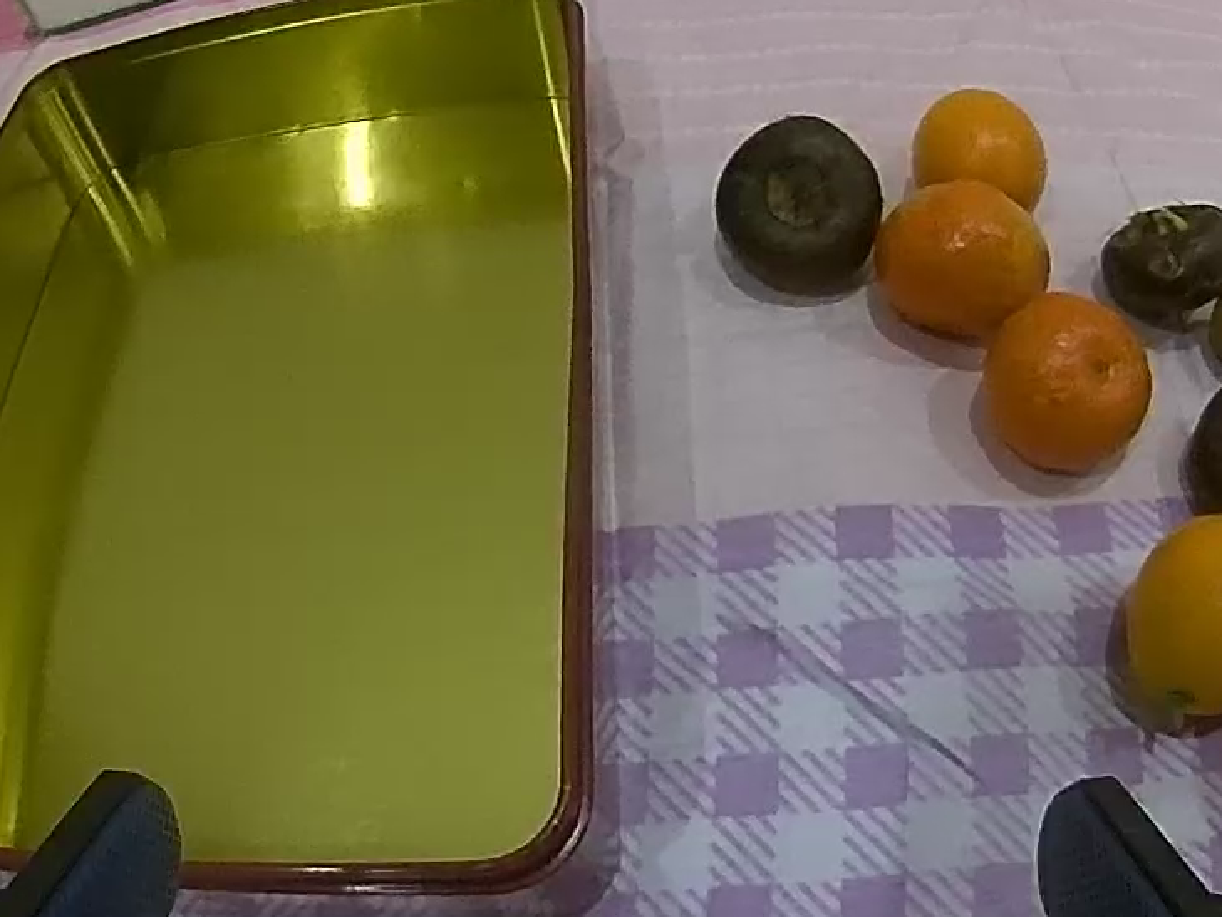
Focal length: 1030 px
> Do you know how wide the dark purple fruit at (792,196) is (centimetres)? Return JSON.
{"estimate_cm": 4.2}
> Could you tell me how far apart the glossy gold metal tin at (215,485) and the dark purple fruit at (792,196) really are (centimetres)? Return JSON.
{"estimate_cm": 15.6}
